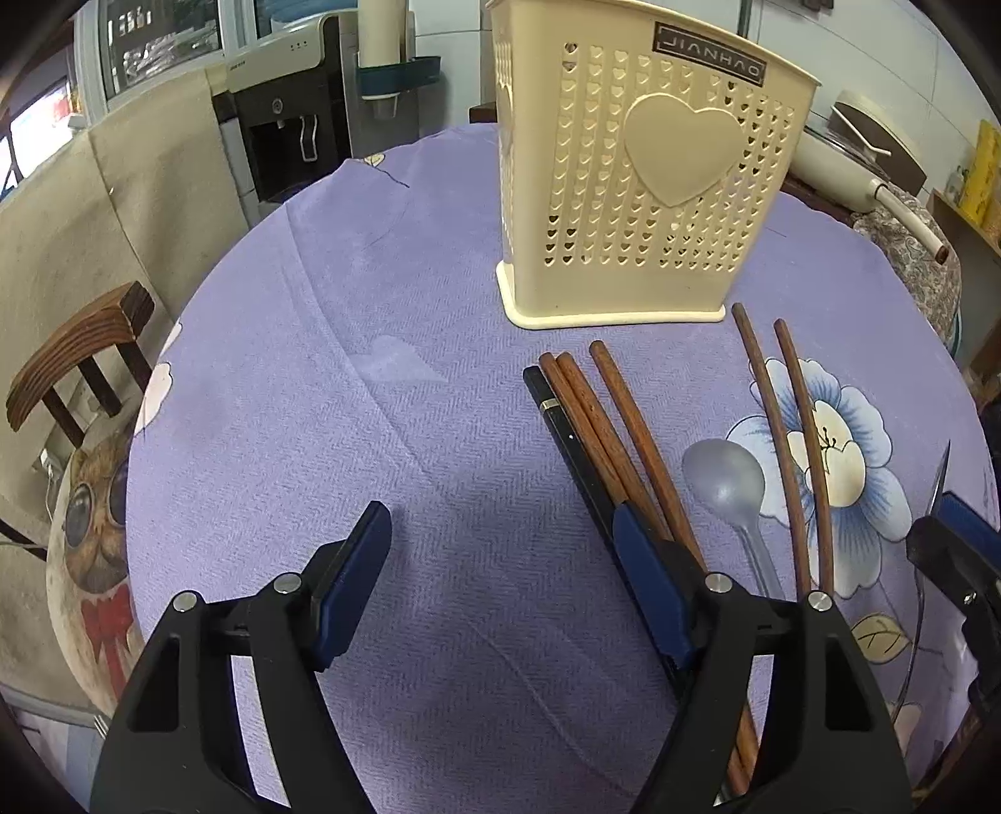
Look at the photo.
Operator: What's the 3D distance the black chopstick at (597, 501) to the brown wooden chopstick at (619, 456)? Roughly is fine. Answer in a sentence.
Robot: The distance separating the black chopstick at (597, 501) and the brown wooden chopstick at (619, 456) is roughly 2 cm.
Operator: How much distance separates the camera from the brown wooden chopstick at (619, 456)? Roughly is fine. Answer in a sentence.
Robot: Looking through the camera, the brown wooden chopstick at (619, 456) is about 14 cm away.
